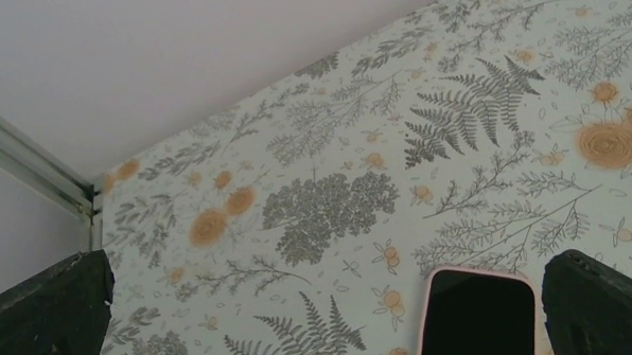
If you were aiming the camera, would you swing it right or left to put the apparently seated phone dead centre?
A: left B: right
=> B
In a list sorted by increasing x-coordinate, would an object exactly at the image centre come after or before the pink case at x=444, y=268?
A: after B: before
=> B
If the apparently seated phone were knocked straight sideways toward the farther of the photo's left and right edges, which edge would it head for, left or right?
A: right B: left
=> B
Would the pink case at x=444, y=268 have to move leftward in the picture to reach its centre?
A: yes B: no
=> A
